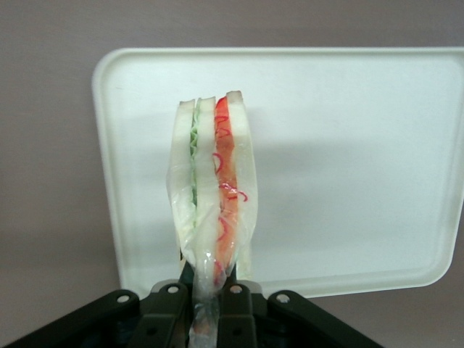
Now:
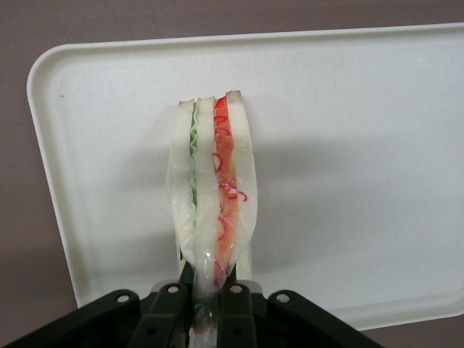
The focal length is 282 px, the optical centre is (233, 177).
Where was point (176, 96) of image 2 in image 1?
[209, 93]
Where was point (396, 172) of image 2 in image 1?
[381, 164]
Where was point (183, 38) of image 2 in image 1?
[219, 47]
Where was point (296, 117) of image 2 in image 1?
[304, 115]
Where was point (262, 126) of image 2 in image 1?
[276, 121]
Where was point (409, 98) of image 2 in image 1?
[396, 105]
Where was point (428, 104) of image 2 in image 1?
[410, 111]
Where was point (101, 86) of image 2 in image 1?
[151, 82]
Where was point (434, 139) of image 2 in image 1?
[414, 139]
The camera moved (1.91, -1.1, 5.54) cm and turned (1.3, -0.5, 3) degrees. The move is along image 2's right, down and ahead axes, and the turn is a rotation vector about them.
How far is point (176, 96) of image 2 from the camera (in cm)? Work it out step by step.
Same point in image 1: (209, 93)
Lens distortion: small
Without the rotation = (209, 93) rotated by (-1.3, 0.5, -3) degrees = (207, 101)
Shift in x = 207 - 176 = 31 px
Pixels from centre = 207 - 233 = -26 px
Depth = (focal length * move right - pixels from centre * move ahead) / shift = (282 * 1.91 - (-26) * 5.54) / 31 = (538.62 - (-144.04)) / 31 = 682.66 / 31 = 22.0 cm
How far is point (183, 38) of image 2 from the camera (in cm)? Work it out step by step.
Same point in image 1: (219, 47)
Lens distortion: small
Without the rotation = (219, 47) rotated by (-1.3, 0.5, -3) degrees = (215, 56)
Shift in x = 215 - 183 = 32 px
Pixels from centre = 215 - 233 = -18 px
Depth = (focal length * move right - pixels from centre * move ahead) / shift = (282 * 1.91 - (-18) * 5.54) / 32 = (538.62 - (-99.72)) / 32 = 638.34 / 32 = 19.9 cm
